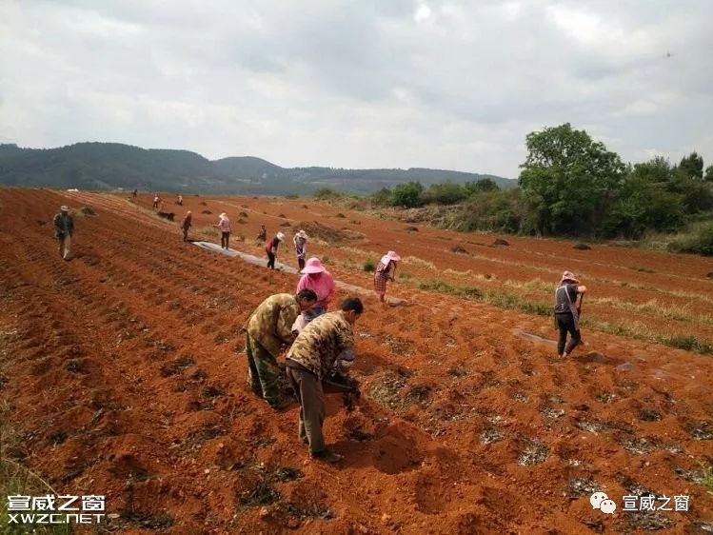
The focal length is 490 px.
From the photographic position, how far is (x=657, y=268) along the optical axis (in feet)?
84.9

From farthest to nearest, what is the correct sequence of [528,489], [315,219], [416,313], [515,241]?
[315,219], [515,241], [416,313], [528,489]

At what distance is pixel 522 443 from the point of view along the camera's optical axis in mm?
5291

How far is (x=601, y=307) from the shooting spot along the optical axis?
15.0 meters

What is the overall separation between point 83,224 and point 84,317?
1686 centimetres

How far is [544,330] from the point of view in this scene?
9.80 m

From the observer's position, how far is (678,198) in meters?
35.1

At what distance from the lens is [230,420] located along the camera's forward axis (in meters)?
5.44

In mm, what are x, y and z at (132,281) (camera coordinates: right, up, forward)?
(-5333, -329, 11779)

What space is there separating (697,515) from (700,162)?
6081 cm

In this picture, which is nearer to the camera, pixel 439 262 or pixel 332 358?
pixel 332 358

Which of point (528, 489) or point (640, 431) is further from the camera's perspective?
point (640, 431)

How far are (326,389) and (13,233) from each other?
18546 millimetres

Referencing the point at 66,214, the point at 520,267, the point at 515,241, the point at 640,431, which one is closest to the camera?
the point at 640,431

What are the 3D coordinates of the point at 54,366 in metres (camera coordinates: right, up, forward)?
(-3.88, -1.27, 6.35)

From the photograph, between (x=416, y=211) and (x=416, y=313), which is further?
(x=416, y=211)

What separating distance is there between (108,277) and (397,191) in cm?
5010

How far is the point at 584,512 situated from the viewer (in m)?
4.21

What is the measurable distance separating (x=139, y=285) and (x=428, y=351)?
23.8 ft

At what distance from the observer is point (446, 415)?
5.86 m

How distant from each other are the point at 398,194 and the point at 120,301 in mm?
51558

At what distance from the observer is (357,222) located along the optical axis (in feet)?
152

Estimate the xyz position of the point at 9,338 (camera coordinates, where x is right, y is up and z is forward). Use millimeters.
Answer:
(-5263, -1074, 7486)
